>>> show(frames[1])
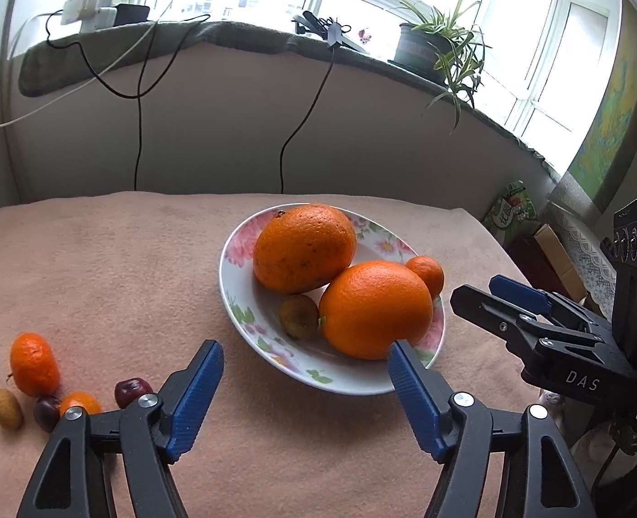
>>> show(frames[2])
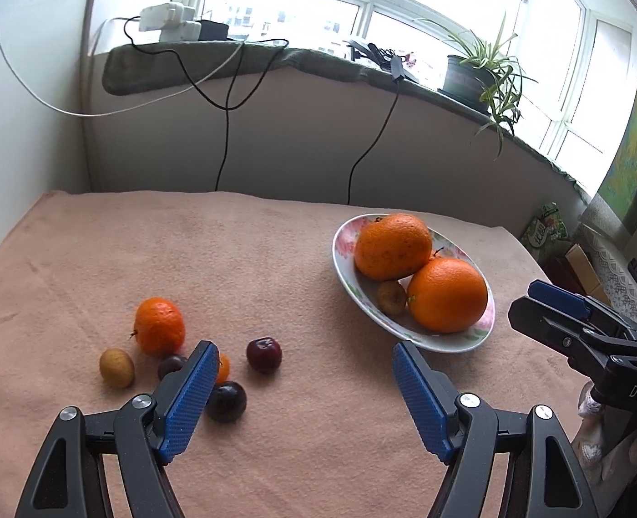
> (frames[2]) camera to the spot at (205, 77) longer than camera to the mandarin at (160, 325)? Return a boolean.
true
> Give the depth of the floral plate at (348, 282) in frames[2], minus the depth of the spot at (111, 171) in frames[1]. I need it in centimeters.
-10.7
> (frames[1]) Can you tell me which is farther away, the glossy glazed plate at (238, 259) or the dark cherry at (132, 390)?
glossy glazed plate
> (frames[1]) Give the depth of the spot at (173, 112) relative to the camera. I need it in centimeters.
31.4
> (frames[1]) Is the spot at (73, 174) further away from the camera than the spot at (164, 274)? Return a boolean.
true
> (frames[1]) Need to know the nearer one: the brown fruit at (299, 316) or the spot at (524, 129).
brown fruit at (299, 316)
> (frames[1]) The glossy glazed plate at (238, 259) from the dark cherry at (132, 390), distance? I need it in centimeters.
11.5
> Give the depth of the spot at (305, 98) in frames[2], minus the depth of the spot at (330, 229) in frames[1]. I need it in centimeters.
21.7
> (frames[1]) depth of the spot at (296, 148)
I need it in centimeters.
42.8
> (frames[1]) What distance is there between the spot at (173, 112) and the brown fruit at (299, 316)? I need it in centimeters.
33.8
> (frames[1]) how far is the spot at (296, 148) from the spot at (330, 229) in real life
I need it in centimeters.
30.4
